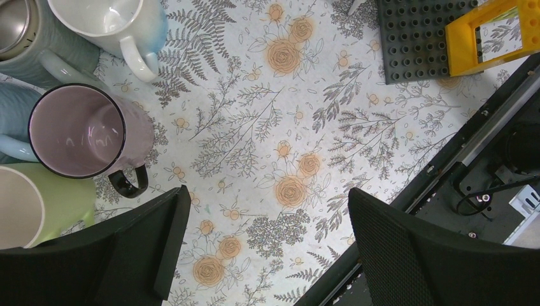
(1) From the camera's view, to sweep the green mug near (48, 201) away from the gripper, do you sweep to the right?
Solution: no
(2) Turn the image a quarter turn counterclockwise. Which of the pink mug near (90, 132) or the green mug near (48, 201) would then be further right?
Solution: the green mug
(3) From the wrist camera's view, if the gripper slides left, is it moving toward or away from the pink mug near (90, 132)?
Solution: toward
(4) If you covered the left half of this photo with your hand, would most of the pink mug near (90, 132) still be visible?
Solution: no
